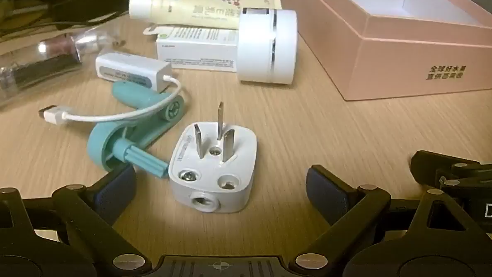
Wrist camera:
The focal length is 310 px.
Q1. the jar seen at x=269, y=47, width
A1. about 3.8 cm

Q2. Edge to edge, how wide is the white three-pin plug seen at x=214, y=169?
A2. about 4.0 cm

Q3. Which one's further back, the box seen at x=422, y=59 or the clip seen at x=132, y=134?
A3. the box

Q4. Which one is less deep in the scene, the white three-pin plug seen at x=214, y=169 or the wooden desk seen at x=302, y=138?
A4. the white three-pin plug

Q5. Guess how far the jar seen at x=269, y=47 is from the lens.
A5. about 19.4 cm

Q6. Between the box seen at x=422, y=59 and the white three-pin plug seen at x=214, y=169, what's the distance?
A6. about 17.2 cm

